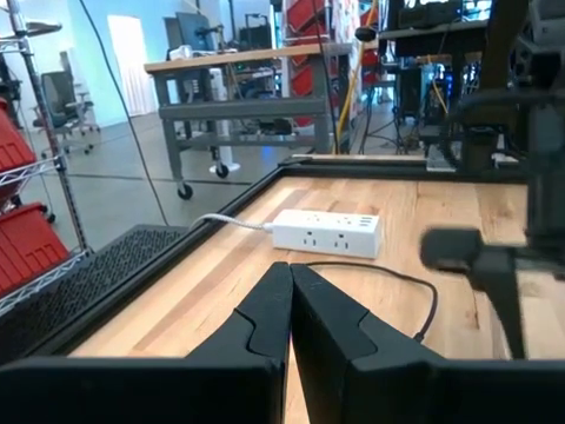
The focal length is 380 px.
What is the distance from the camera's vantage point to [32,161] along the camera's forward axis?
1.090 metres

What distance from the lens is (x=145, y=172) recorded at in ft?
10.917

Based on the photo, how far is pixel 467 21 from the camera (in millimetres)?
1019

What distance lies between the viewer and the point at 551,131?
0.274m

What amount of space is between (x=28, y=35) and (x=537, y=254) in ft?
4.507

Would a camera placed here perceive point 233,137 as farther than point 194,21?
No

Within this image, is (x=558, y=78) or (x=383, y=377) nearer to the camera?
(x=383, y=377)

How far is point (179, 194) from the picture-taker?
109.98 inches

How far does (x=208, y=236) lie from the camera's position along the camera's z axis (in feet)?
1.827

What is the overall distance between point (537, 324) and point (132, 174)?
134.07 inches

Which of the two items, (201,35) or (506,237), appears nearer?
(506,237)

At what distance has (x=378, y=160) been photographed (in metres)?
0.793

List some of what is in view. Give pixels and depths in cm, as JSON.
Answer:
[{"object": "white power strip", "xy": [326, 230], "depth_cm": 47.0}]

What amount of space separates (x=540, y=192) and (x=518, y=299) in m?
0.071

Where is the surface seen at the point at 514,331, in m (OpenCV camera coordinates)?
(0.150, 0.077, 0.253)

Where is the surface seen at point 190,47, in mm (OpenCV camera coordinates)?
(-633, -1120, 2573)

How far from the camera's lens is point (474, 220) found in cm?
53.8

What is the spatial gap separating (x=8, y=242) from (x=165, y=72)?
1649 millimetres
